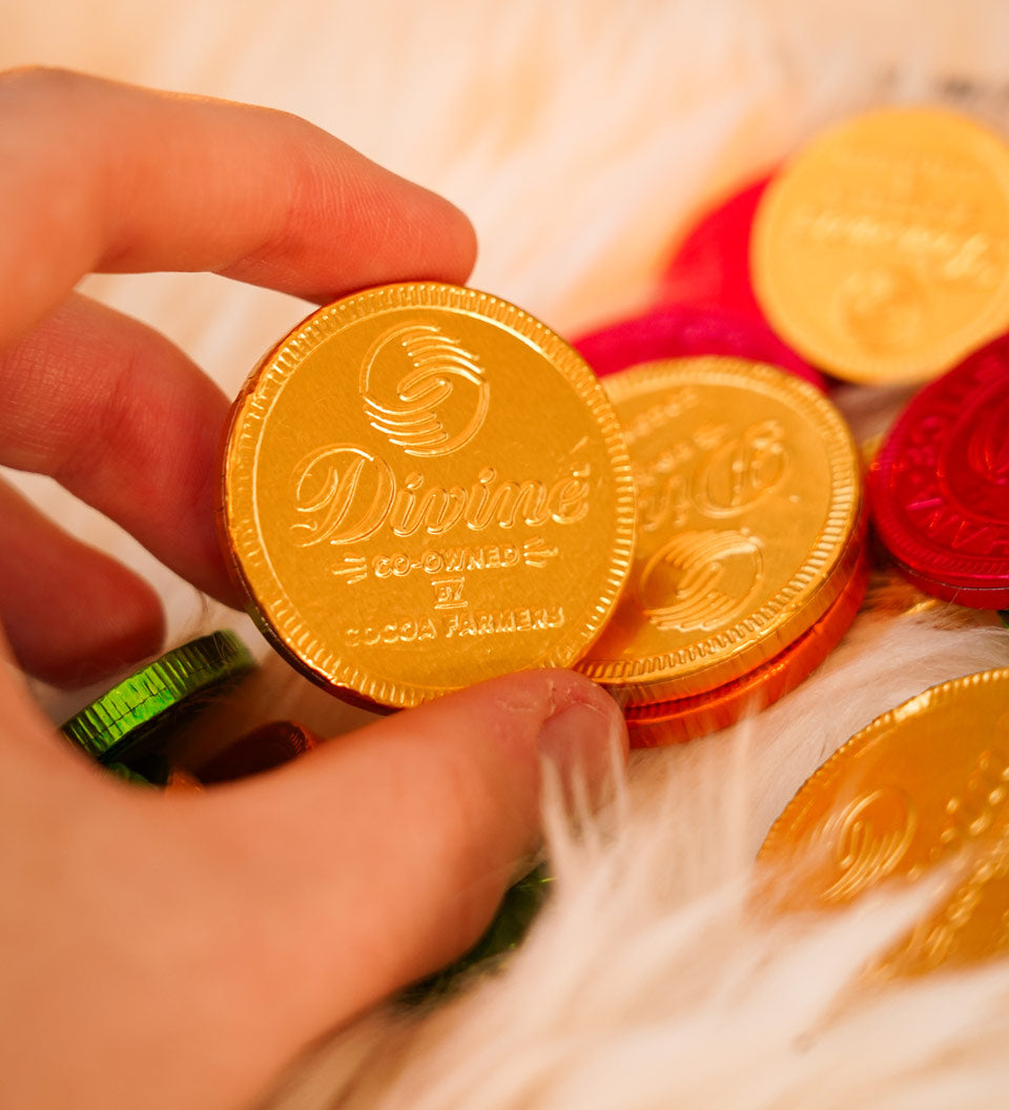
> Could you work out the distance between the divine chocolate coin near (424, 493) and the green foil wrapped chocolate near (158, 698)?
3.0 cm
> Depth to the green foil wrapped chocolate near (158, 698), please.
15.6 cm
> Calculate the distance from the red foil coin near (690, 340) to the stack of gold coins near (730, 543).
4.1 cm
